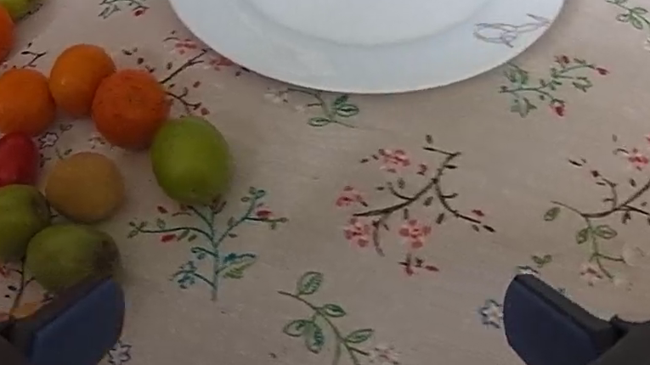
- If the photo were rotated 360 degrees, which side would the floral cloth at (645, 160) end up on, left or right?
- Right
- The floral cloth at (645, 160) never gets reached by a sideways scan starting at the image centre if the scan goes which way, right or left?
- Left
